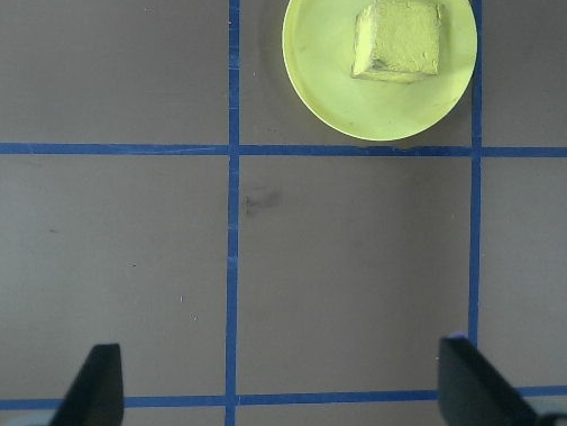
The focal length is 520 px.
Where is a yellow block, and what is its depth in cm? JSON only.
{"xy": [399, 41], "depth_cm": 43.4}
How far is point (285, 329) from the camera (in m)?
0.497
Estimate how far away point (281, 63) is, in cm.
49.3
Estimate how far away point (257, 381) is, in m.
0.496
